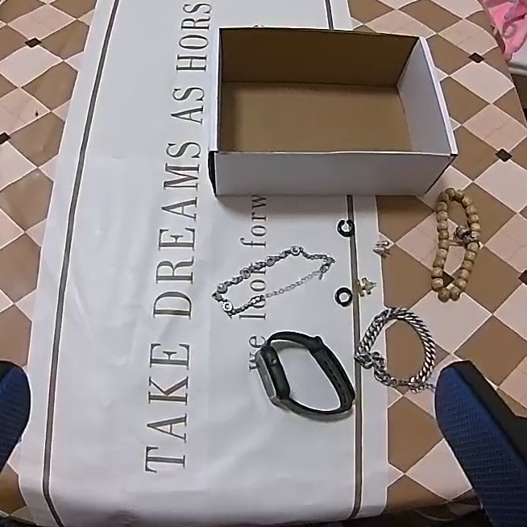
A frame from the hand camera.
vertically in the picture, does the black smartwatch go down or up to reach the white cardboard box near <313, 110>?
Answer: up
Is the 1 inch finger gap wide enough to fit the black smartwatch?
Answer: no
